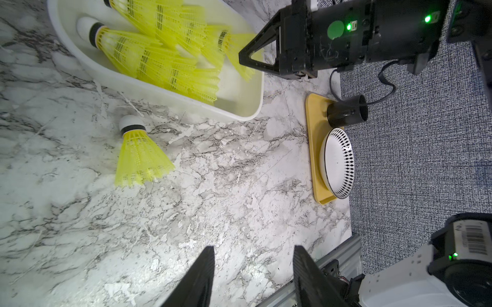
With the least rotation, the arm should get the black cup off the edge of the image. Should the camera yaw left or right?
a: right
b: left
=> b
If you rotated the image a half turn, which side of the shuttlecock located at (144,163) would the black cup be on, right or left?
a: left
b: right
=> a
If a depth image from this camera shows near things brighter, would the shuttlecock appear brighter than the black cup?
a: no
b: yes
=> b
